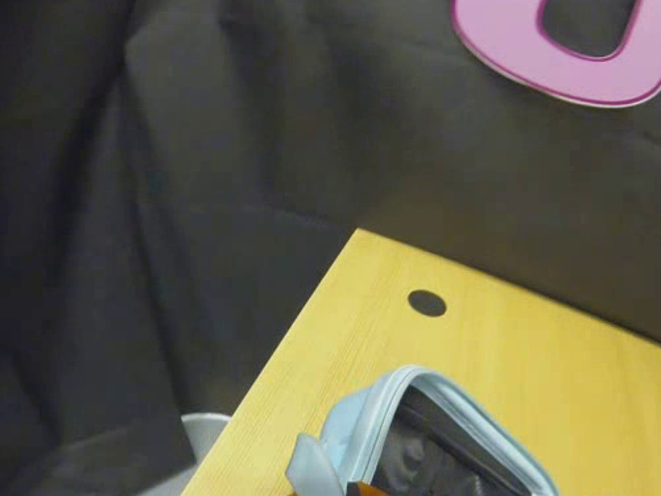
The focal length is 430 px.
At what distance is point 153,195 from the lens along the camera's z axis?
602mm

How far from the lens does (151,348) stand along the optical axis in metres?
0.765

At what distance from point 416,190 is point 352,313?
0.719 feet

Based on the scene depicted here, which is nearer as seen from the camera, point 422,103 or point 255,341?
point 422,103

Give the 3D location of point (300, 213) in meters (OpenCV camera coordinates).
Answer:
(-0.046, -0.061, 0.640)

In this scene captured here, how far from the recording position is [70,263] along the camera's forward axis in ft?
1.911

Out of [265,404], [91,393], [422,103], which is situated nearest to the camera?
[265,404]

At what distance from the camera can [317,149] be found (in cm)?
57.0

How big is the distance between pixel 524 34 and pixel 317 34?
24.6 centimetres

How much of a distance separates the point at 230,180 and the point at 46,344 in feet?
1.463

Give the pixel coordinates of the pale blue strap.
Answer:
(314, 494)

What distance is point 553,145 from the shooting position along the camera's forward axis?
45.7 cm

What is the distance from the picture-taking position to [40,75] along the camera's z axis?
417mm

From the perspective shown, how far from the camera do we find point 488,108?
1.518ft

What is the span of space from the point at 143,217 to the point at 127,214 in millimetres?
28

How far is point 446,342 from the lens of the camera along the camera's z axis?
1.470 ft

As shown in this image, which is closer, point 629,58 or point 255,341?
point 629,58

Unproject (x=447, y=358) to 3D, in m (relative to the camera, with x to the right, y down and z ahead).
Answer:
(0.127, 0.132, 0.427)

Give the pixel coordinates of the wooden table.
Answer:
(615, 401)

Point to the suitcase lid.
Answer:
[417, 426]
